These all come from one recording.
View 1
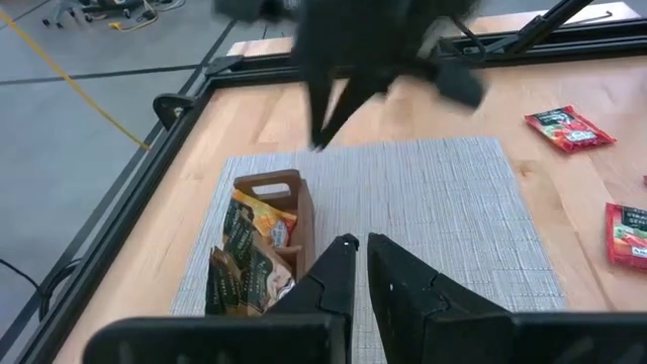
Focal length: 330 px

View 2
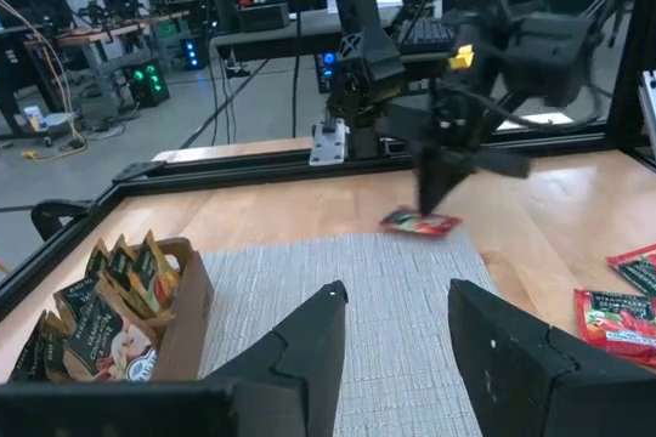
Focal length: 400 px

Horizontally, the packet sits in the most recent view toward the right.
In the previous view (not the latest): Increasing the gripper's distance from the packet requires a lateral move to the left.
